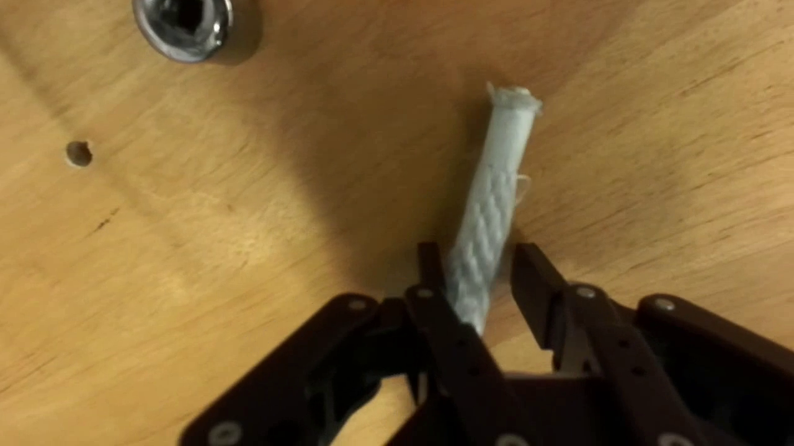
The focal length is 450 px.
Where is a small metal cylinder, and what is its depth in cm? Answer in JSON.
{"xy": [196, 30], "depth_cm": 13.3}
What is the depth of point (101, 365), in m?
0.203
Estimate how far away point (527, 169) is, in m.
0.167
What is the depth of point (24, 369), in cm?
20.5
